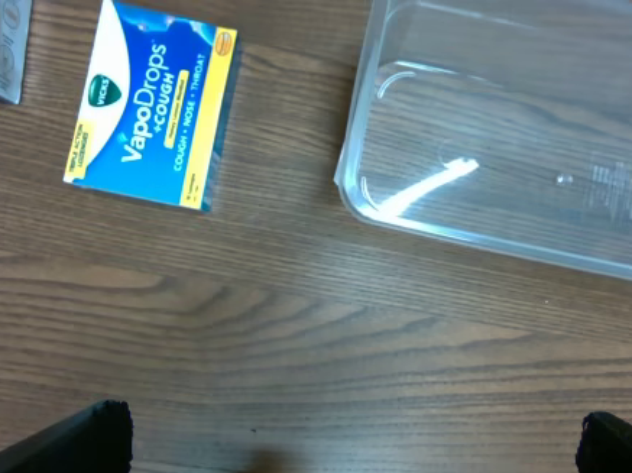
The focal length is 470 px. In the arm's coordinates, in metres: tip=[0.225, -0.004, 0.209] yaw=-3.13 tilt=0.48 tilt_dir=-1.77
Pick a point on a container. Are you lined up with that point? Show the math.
Container: at (580, 136)
Spot straight below the gripper: (314, 315)
Gap right in the picture ≈ 0.187 m
Gap up in the picture ≈ 0.127 m
Picture right, in the arm's axes = (cos(yaw), sin(yaw)) = (cos(-3.13), sin(-3.13)) = (-1.000, -0.012)
Picture up, in the arm's axes = (-sin(yaw), cos(yaw)) = (0.012, -1.000)
Move = gap right · picture right + gap up · picture up = 0.187 · (-1.000, -0.012) + 0.127 · (0.012, -1.000) = (-0.185, -0.129) m
Goal = tip + move = (0.225, -0.004) + (-0.185, -0.129) = (0.040, -0.133) m
Length of the move = √((-0.185)² + (-0.129)²) = 0.226 m
Lined up (within 0.02 m)? 0.226 ≥ 0.02, so no
